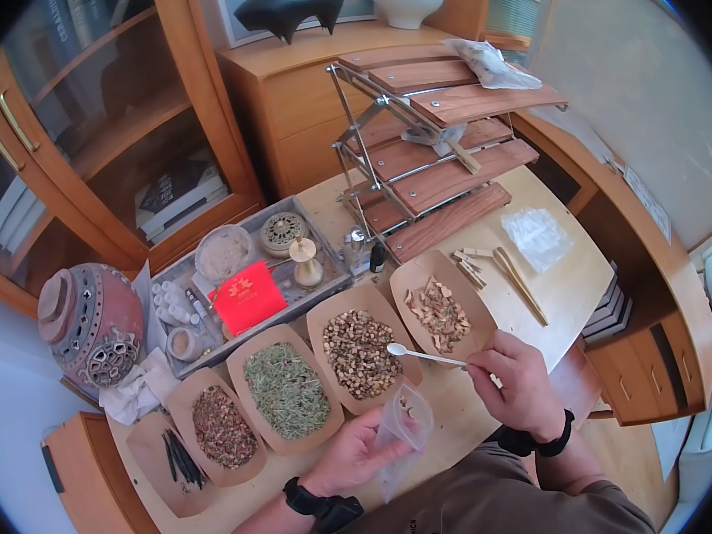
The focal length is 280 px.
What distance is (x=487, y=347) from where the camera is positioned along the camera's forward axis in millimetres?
279

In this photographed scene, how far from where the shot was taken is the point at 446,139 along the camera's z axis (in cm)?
32.6

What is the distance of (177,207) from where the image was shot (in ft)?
1.909

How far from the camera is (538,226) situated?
0.466 metres

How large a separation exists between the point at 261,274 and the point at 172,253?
0.433 m

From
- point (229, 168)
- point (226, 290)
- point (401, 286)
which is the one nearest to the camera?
point (226, 290)

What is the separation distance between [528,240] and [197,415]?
0.647 metres

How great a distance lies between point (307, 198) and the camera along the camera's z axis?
1.632ft

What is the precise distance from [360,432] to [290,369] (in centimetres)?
13.2

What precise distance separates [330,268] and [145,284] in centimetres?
33.6

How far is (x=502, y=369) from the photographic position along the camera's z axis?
241 millimetres

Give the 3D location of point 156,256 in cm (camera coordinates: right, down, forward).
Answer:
(-52.0, -3.3, 57.8)

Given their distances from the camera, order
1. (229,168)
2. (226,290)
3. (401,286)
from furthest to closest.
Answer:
(229,168), (401,286), (226,290)

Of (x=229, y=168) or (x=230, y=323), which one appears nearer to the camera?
(x=230, y=323)

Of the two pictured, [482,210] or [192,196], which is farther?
[192,196]

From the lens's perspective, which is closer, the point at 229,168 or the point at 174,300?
the point at 174,300

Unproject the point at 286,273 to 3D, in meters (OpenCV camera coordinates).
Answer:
(-0.111, 0.010, 0.427)

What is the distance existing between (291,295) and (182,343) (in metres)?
0.198

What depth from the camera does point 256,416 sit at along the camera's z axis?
31.4cm

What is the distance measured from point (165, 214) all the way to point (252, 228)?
360 mm

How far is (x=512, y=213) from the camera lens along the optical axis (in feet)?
1.578

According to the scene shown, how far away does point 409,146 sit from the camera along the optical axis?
1.158ft

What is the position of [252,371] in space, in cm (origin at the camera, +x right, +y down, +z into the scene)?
(-14.7, 14.8, 35.0)
